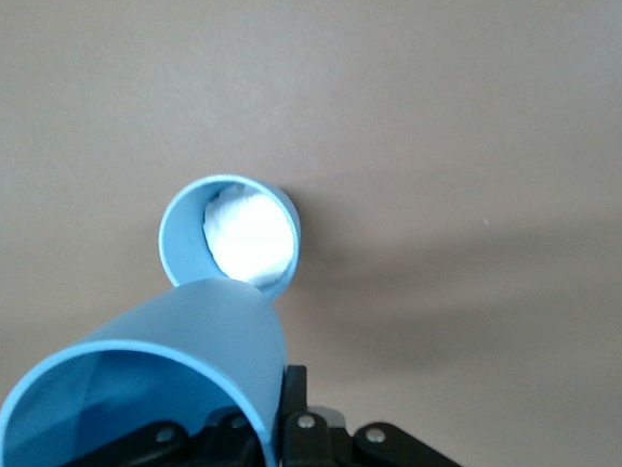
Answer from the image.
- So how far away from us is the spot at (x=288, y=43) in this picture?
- About 31.6 cm
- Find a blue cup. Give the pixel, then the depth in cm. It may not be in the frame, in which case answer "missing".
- (x=146, y=394), 16.3 cm
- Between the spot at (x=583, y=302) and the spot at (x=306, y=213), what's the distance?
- About 23.3 cm
